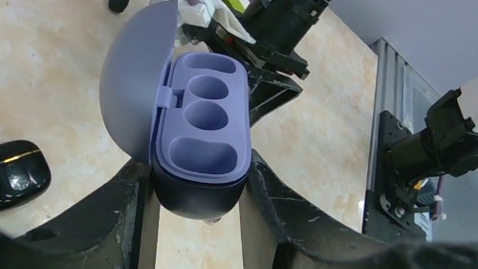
Of the left or right border of the picture, which does the lid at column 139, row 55 sit nearer to?
left

Which direction of camera yaw, right or left, would bring the lid closer to the middle of the image?
left

